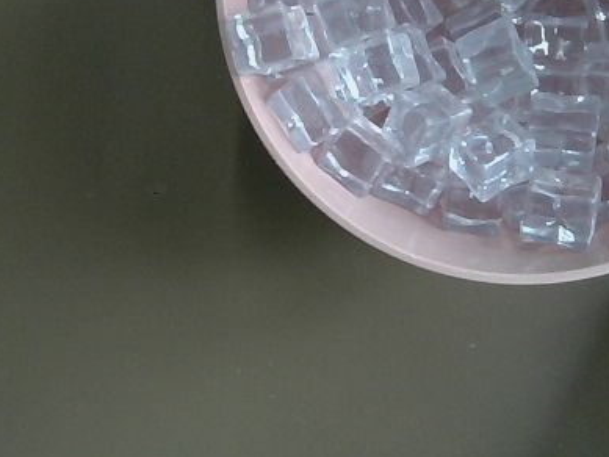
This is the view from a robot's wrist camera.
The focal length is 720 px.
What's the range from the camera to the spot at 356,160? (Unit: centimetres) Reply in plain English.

The camera is 26.9 cm from the spot at 356,160.

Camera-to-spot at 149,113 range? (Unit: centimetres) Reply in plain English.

Around 35.3 cm.

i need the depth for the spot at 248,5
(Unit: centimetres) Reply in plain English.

The spot at 248,5 sits about 24.9 cm away.

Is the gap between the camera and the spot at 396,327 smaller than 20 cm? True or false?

false

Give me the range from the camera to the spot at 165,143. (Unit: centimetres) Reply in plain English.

The depth is 35.3 cm.

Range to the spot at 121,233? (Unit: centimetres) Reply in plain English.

The depth is 36.3 cm.

